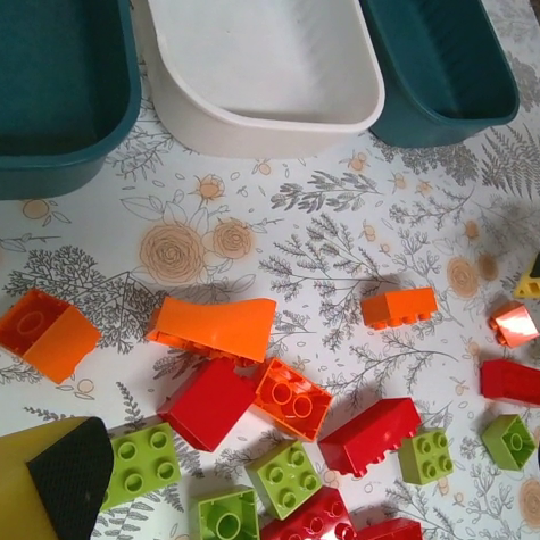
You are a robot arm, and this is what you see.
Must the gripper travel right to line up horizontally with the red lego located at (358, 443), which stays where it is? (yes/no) Yes.
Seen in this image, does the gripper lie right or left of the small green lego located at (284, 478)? Right.
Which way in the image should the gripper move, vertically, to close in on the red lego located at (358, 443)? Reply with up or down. Down.
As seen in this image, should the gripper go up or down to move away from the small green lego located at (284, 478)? Up.
